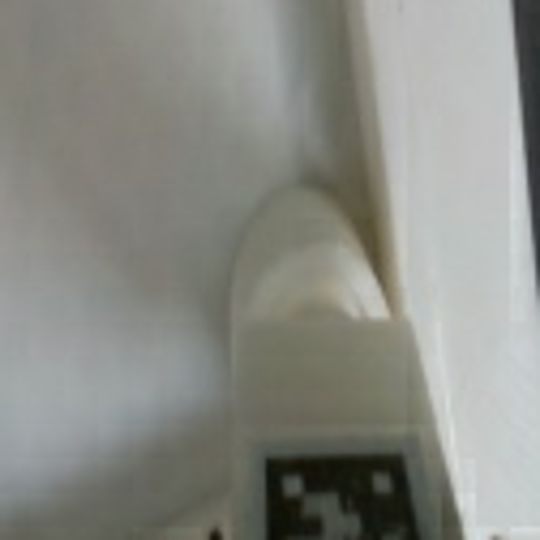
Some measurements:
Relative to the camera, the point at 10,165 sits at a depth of one hundred forty-six millimetres.
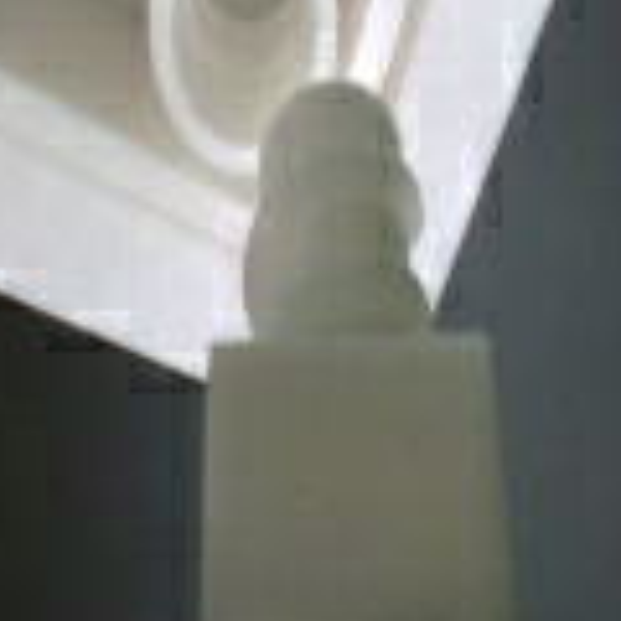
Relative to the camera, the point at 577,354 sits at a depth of two hundred thirteen millimetres.
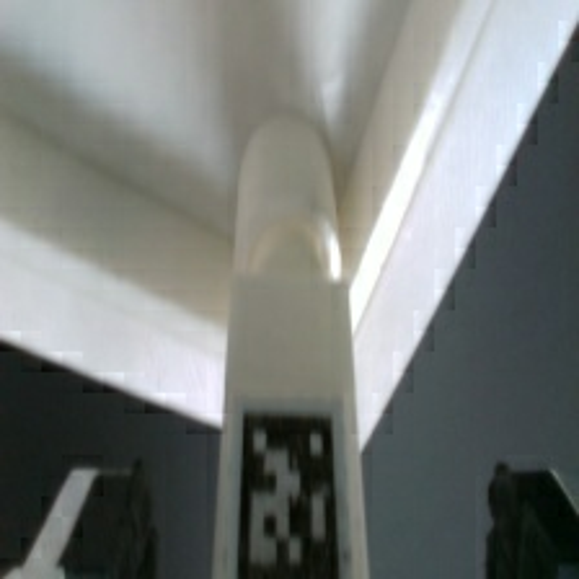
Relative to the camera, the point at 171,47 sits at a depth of one hundred twenty-one millimetres.
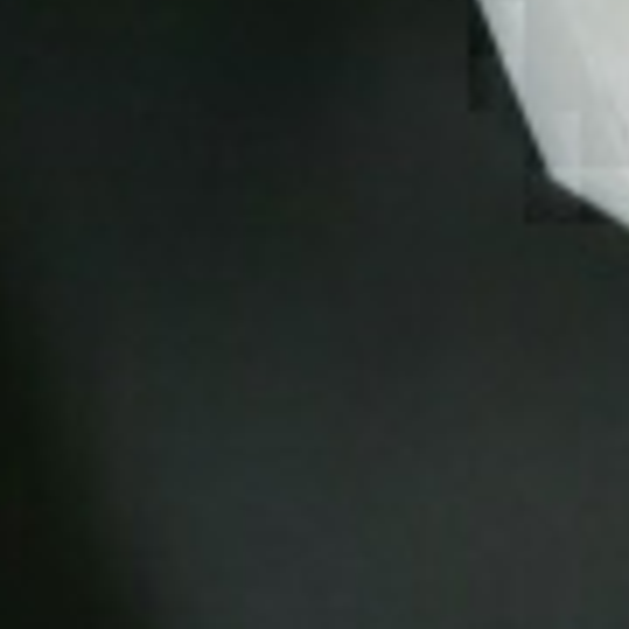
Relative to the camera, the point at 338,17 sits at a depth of one hundred forty-five millimetres.
